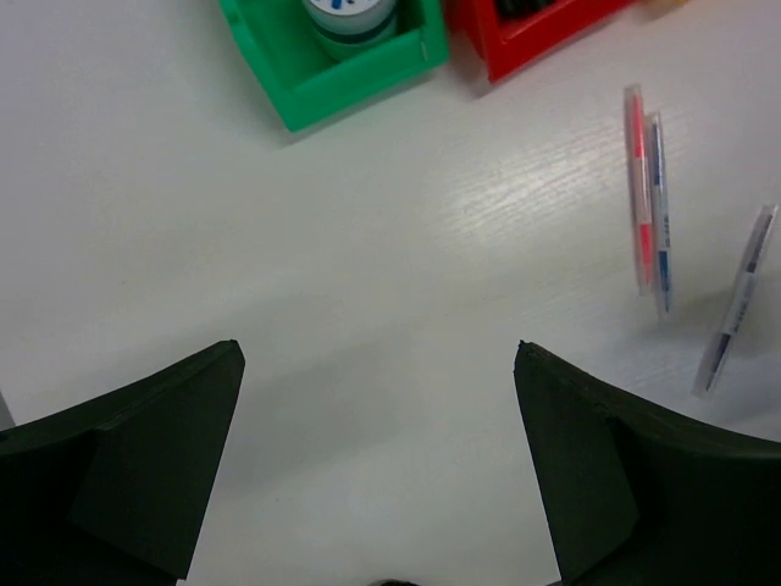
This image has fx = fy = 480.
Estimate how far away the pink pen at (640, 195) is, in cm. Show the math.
Actual size ≈ 15.2 cm
Opposite edges: (631, 86), (648, 291)
Size in the image = √((648 − 631)² + (291 − 86)²) = 206 px
Depth = focal length × actual size ÷ size in the image = 480 × 15.2 ÷ 206 = 35.4 cm
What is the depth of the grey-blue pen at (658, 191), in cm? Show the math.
Actual size ≈ 15.1 cm
Opposite edges: (654, 112), (666, 316)
Size in the image = √((666 − 654)² + (316 − 112)²) = 204 px
Depth = focal length × actual size ÷ size in the image = 480 × 15.1 ÷ 204 = 35.5 cm
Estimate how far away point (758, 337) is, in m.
0.360
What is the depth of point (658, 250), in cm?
35.6
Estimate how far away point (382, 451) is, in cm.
37.1
